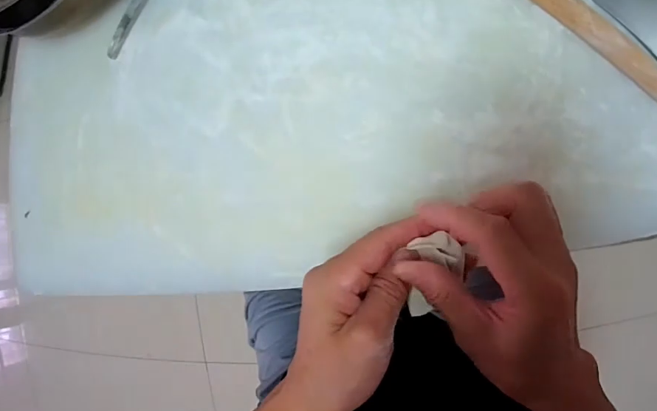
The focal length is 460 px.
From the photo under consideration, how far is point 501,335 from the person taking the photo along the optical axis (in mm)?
235

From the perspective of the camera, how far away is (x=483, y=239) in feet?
0.753

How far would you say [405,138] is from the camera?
34.1 centimetres

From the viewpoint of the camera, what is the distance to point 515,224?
23.5 centimetres

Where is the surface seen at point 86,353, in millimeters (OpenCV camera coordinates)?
(-832, 506, 1331)

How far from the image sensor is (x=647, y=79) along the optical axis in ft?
0.938

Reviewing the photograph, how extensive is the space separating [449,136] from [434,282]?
13.1 centimetres

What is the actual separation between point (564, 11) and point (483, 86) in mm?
93

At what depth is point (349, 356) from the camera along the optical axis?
0.246 metres

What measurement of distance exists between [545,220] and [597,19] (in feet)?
0.619

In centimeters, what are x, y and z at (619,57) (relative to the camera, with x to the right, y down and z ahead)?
(22.9, -11.6, 29.4)

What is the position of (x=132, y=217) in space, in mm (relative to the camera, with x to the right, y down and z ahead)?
(-178, 14, 383)

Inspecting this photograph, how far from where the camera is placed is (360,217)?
0.349 metres

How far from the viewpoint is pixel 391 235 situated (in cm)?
27.5

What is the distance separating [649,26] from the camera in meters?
0.297
